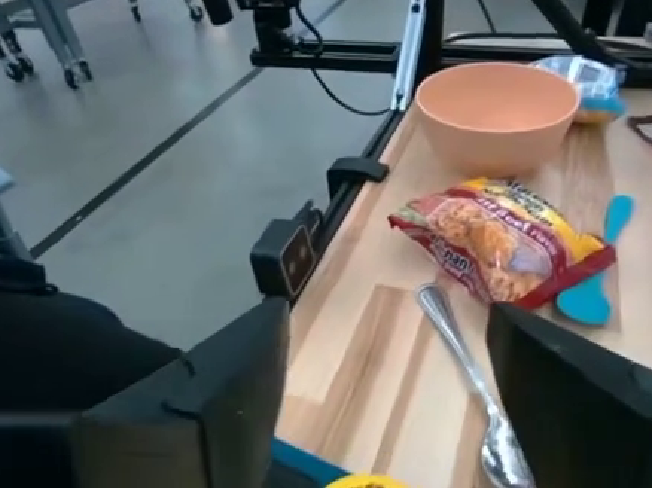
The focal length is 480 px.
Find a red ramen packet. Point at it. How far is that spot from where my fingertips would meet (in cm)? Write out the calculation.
Where the fingertips would meet: pixel (392, 319), depth ≈ 10.9 cm
Red ramen packet: pixel (499, 240), depth ≈ 33.9 cm
Forward = object depth − fingertip depth = 33.9 − 10.9 = 23.0 cm
Right of the fingertips ≈ 9.8 cm
Down from the fingertips ≈ -1.6 cm
Total distance = √(forward² + right² + down²) = √(23.0² + 9.8² + (-1.6)²) = 25.1 cm
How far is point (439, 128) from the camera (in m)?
0.43
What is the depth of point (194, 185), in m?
2.09
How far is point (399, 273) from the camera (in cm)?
39.4
